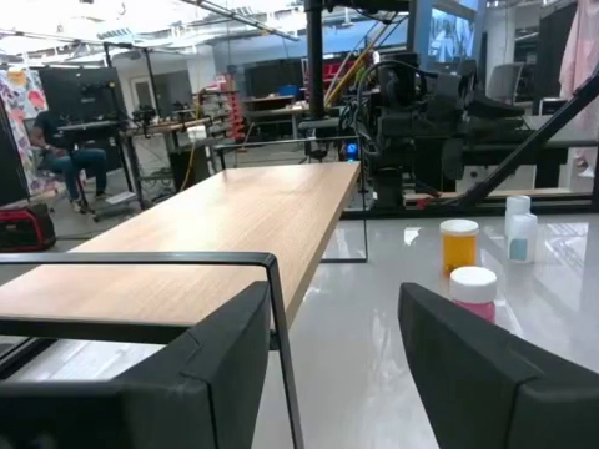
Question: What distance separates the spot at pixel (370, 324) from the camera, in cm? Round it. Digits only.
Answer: 38

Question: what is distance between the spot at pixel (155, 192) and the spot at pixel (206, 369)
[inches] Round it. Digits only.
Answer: 171

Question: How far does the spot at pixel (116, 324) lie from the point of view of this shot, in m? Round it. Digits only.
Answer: 0.19

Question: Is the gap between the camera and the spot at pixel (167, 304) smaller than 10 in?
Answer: Yes.

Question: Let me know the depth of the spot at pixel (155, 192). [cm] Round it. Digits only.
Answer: 414

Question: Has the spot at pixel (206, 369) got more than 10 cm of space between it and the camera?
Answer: No.

